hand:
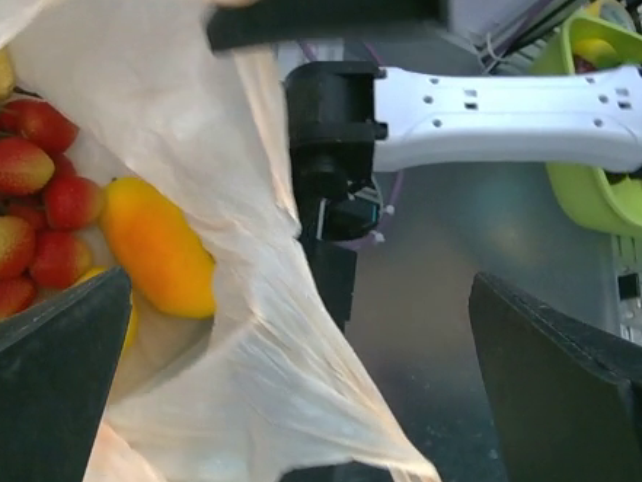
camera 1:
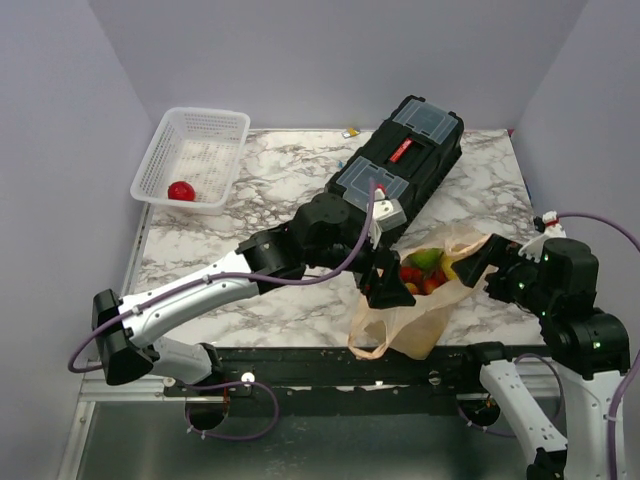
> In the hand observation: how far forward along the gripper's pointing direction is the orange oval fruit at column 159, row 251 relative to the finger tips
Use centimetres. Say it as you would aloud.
Fifteen centimetres
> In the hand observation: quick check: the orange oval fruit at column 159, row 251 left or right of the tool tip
Left
